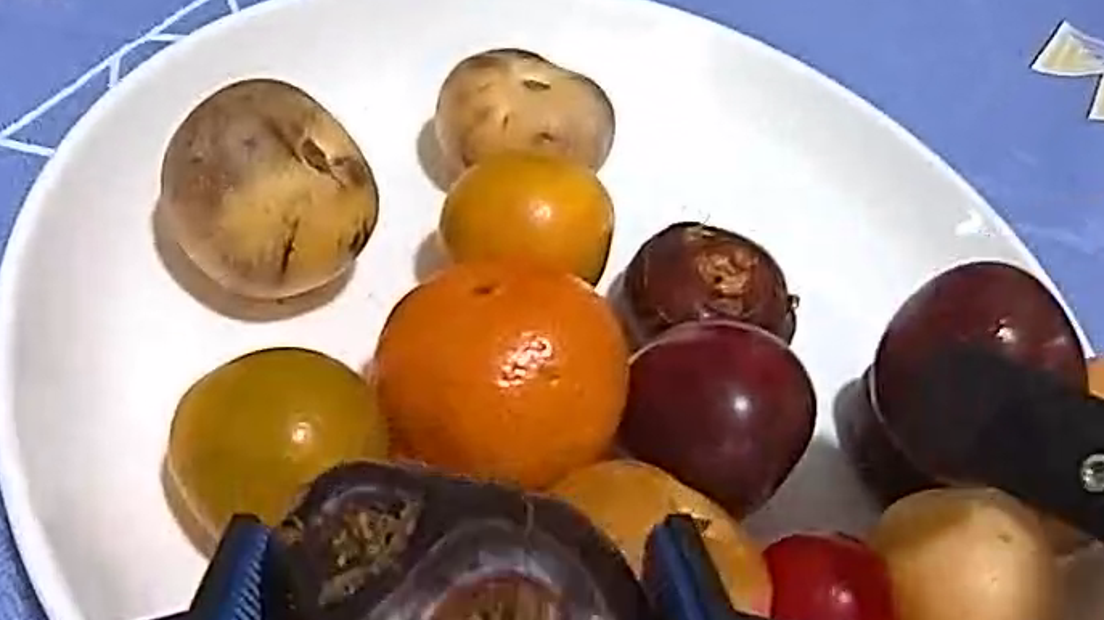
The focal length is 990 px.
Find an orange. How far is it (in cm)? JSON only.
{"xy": [503, 360], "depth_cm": 16.6}
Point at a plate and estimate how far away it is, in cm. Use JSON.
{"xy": [727, 127], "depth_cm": 27.6}
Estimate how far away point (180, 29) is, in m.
0.28
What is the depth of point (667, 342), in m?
0.19
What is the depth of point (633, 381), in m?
0.18
